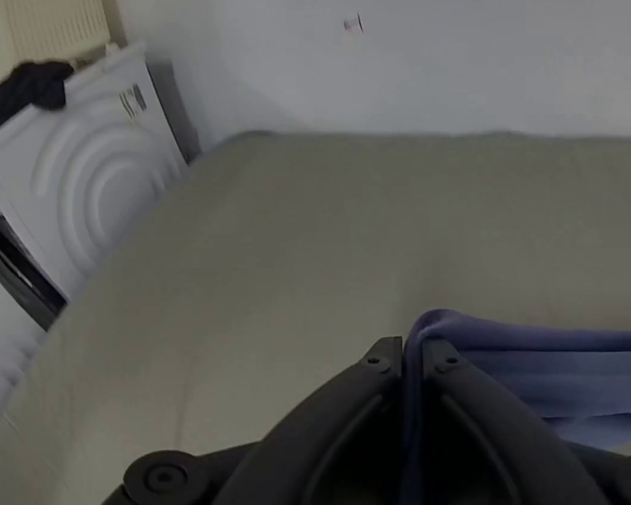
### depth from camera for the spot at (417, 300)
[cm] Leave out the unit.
41.5

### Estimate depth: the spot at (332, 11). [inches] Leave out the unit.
25.9

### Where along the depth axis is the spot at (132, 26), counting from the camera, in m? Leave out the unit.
0.884

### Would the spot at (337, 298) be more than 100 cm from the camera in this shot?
no

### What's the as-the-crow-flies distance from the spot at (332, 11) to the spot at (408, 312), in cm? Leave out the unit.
68.0

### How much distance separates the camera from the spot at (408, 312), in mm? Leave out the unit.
406

